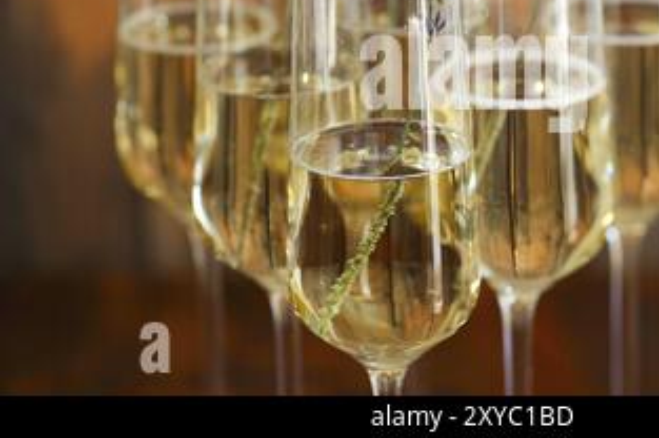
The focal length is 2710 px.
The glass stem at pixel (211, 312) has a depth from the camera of 1035 mm.
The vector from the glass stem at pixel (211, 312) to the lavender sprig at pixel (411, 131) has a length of 309 mm.
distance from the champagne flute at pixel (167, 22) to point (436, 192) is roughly 210 mm
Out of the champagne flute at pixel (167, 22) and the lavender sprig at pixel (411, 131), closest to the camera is the lavender sprig.
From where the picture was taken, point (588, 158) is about 816 mm away.
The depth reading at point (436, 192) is 749 mm.
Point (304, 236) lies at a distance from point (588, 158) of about 105 mm.
